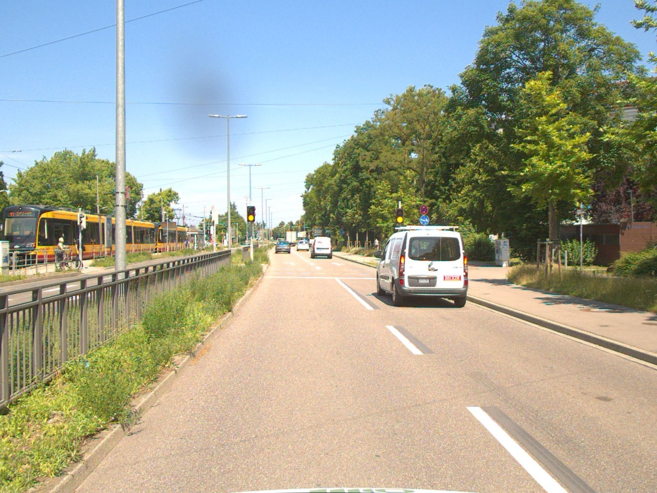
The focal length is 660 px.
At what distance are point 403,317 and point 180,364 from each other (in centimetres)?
668

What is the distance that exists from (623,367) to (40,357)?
6.62 m

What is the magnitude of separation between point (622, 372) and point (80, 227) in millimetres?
33678

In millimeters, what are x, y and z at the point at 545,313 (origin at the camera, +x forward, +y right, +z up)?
(13320, 4354, -1277)

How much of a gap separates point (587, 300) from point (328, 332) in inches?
291

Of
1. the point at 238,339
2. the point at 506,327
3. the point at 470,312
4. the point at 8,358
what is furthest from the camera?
the point at 470,312

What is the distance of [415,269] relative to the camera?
50.5ft

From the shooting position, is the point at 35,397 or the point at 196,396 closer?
the point at 35,397

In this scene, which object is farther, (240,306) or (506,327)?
(240,306)

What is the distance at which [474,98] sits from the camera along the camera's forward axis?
1395 inches

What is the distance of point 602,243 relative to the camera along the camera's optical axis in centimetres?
3560

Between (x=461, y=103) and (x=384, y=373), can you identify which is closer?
(x=384, y=373)

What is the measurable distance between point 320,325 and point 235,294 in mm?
4077

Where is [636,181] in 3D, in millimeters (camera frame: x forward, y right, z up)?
(14158, 6578, 1318)

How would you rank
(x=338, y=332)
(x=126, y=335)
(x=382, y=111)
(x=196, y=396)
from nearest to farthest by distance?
(x=196, y=396) < (x=126, y=335) < (x=338, y=332) < (x=382, y=111)

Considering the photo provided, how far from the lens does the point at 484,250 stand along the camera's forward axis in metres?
43.2

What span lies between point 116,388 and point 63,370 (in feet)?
5.24

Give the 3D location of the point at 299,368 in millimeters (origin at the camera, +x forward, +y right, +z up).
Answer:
(7969, -343, -1394)

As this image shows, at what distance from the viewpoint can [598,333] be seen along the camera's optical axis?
10.5 metres

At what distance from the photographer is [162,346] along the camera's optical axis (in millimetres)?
7633

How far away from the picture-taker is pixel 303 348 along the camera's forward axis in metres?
9.46

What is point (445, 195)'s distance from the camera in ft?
208

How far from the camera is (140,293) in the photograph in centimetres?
1022
